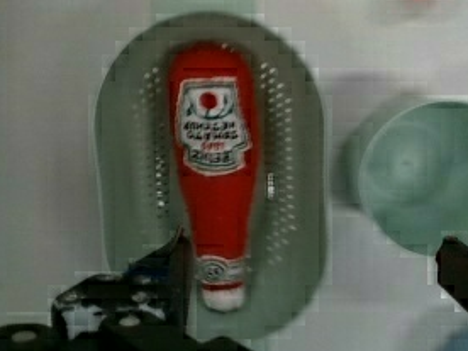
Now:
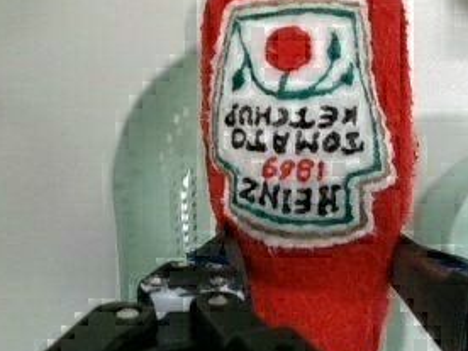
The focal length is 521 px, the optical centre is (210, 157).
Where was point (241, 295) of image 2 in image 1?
on the gripper
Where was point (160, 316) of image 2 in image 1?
on the gripper
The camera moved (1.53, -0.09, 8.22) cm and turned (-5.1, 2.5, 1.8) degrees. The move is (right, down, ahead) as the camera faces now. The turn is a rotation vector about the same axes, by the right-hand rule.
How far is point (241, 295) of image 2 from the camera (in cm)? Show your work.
Match in image 1: it moves with the camera, so can't triangulate
Depth by eye ≈ 11.6 cm
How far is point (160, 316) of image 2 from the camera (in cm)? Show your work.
Match in image 1: it moves with the camera, so can't triangulate
Depth by eye ≈ 11.2 cm
